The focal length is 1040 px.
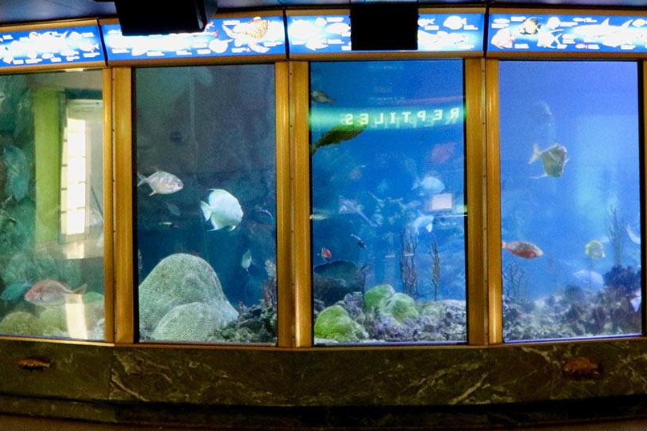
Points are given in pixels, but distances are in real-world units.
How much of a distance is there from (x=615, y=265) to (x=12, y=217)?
4313 millimetres

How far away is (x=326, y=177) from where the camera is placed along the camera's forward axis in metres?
6.96

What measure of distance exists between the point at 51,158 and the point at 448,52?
292 centimetres

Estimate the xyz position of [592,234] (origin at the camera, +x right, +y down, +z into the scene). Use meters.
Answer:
(1.85, 0.13, 7.10)

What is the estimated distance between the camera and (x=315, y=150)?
6.95m

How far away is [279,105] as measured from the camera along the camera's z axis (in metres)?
6.94

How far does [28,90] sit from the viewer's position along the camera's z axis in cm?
758

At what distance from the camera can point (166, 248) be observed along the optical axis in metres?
7.20

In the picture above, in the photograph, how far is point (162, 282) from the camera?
283 inches

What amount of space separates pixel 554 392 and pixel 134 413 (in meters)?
2.78

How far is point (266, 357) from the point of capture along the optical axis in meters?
6.87

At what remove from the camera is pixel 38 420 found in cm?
737

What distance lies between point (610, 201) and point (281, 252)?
2302mm

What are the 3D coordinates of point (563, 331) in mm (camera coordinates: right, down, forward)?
(1612, 773, 7009)

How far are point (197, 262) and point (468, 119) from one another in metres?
2.06

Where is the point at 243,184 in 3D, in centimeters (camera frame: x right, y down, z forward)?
(-54, -22, 706)

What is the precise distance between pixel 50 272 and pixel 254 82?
2018 millimetres

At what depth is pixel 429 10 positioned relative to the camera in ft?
22.0
